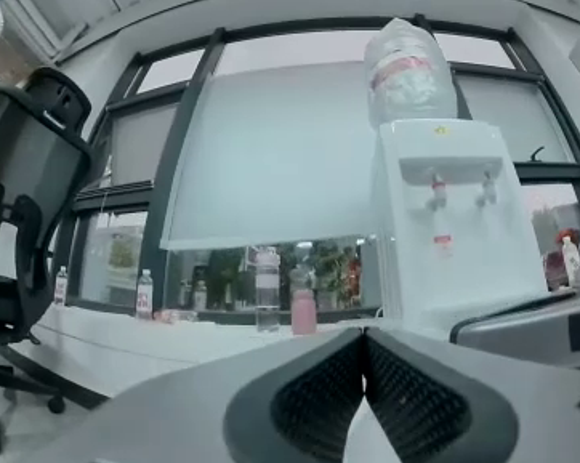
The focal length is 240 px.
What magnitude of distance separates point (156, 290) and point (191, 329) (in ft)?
1.66

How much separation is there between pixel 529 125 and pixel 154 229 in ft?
7.52

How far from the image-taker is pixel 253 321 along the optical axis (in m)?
1.08

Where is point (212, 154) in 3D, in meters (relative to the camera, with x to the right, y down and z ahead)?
(-0.467, -0.439, 1.401)

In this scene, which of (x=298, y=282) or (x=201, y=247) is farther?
(x=201, y=247)

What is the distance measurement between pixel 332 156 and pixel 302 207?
0.32m

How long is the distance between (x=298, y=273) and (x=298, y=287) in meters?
0.07

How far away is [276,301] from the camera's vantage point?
0.84m

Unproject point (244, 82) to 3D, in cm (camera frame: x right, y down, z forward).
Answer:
(-35.8, -100.4, 152.3)

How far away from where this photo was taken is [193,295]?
1255 millimetres

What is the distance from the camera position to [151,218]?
1.25 m

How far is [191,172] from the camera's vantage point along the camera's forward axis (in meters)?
1.40

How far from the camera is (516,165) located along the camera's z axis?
87.1 centimetres

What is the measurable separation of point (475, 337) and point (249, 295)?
1.16 m

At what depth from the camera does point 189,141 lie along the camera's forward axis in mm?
1465

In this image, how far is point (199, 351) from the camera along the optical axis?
2.468 feet

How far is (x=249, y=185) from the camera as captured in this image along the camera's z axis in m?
1.29

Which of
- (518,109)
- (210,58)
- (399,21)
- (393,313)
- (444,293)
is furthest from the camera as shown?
(210,58)

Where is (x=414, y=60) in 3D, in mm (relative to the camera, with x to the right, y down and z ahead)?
(323, -488, 517)

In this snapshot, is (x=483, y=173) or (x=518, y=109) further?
(x=518, y=109)

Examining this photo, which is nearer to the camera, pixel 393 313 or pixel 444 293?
pixel 444 293

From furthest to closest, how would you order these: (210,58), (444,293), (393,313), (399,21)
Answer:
(210,58) → (399,21) → (393,313) → (444,293)

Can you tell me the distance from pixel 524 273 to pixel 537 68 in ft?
6.51
